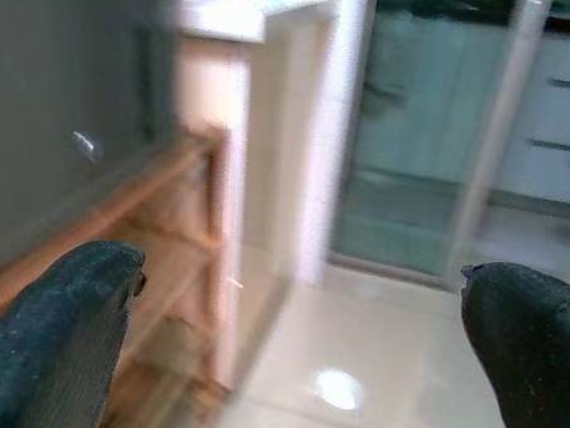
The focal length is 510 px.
The spot at pixel 230,253 or the spot at pixel 332,112, which one's closer? Reply in plain English.

The spot at pixel 230,253 is in front.

Give an estimate of the distance between the spot at pixel 213,154 and the spot at pixel 237,222. Give it in centimetres. Reply in plain English.

My estimate is 12.7 cm.

Which of the two, the spot at pixel 60,171 or the spot at pixel 237,222, is further from the camera? Reply in plain English.

Probably the spot at pixel 237,222.

how far away is the spot at pixel 230,253 from the spot at pixel 332,112
Give it in centimetres. Reply in plain English.

The distance is about 51.0 cm.

Which is the more distant of the spot at pixel 187,119 and the spot at pixel 328,142? Reply in plain English.

The spot at pixel 328,142 sits farther back.

Camera distance of the spot at pixel 213,154, in centimetres? Reply in plain English.

Maybe 75.5 cm.

The spot at pixel 187,119 and the spot at pixel 60,171: distance, in centimetres? Reply in plain English.

34.1 cm

